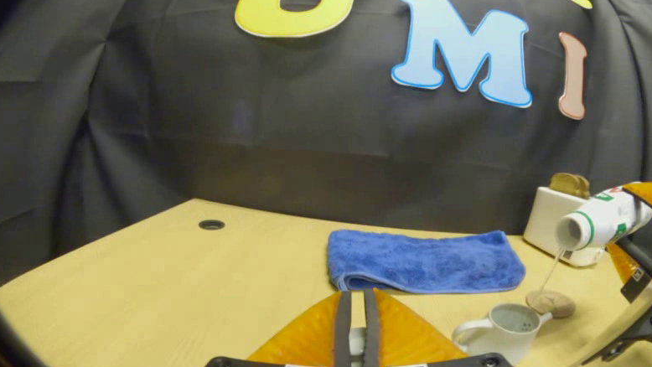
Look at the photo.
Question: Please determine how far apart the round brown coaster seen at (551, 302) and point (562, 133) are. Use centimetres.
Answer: roughly 61 cm

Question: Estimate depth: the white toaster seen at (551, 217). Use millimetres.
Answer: roughly 503 mm

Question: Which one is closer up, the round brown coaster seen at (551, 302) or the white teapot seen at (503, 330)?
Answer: the white teapot

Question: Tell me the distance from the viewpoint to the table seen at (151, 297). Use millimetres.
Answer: roughly 267 mm

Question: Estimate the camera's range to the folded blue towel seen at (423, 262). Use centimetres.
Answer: roughly 42 cm

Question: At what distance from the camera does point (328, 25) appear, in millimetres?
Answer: roughly 558 mm

